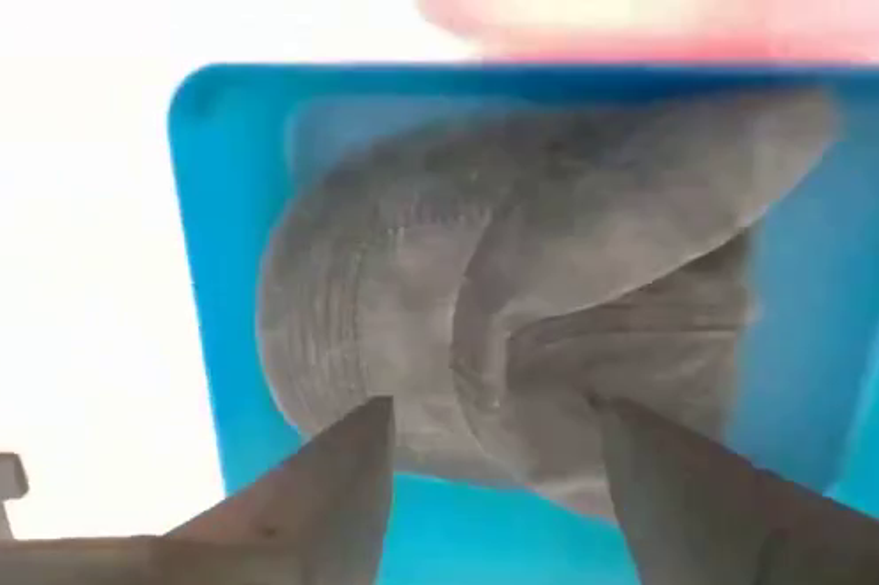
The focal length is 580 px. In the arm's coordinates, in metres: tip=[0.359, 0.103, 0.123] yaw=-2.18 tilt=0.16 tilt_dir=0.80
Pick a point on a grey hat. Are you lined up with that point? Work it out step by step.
Grey hat: pixel (507, 319)
Going straight down, the gripper lands at: (521, 297)
Error right in the image ≈ -0.004 m
Error up in the image ≈ -0.008 m
Image right, in the arm's axes = (cos(yaw), sin(yaw)) = (cos(-2.18), sin(-2.18)) = (-0.572, -0.820)
Image up, in the arm's axes = (-sin(yaw), cos(yaw)) = (0.820, -0.572)
Move = error right × image right + error up × image up = -0.004 × (-0.572, -0.820) + (-0.008) × (0.820, -0.572) = (-0.004, 0.008) m
Target = tip + move = (0.359, 0.103) + (-0.004, 0.008) = (0.355, 0.111) m
Distance to move = √((-0.004)² + 0.008²) = 0.009 m
Lined up (within 0.02 m)? 0.009 < 0.02, so yes
